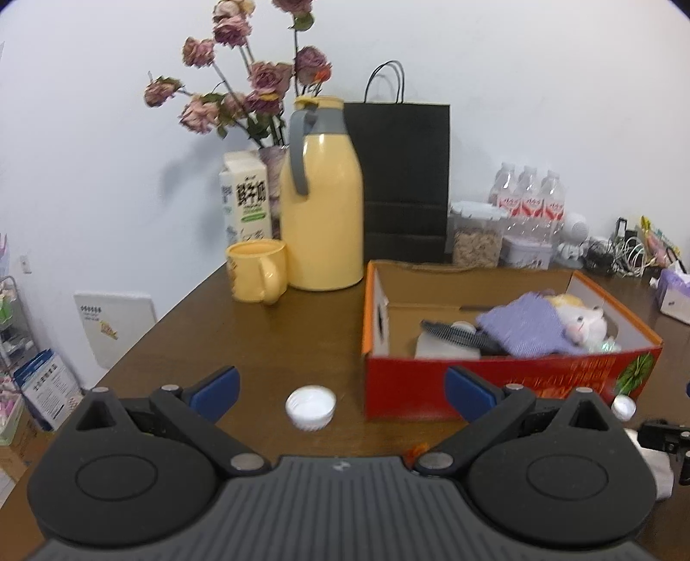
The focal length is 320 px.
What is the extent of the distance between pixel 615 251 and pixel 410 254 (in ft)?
1.907

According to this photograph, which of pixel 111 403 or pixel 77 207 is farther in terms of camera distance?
pixel 77 207

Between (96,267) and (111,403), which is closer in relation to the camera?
(111,403)

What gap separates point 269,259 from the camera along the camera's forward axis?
462 mm

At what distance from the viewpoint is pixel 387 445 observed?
239mm

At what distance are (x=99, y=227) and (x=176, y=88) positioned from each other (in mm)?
582

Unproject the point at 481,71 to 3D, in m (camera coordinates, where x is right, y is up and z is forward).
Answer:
(0.318, 0.500, 0.567)

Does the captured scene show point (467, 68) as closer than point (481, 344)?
No

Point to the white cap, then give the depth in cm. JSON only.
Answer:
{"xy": [311, 408], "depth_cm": 26.2}

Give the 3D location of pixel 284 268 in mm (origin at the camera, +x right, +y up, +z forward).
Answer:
(-94, 33, 511)

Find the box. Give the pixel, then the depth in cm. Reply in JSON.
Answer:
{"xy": [532, 373], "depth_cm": 22.6}

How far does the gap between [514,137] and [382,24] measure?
0.405 metres

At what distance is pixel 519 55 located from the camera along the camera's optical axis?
0.531 meters

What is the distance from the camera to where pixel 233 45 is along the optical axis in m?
0.402

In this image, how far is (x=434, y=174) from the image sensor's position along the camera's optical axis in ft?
1.876

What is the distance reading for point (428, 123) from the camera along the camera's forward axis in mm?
536

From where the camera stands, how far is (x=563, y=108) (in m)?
0.565

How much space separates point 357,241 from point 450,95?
1.387 feet

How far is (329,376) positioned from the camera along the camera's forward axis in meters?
0.326
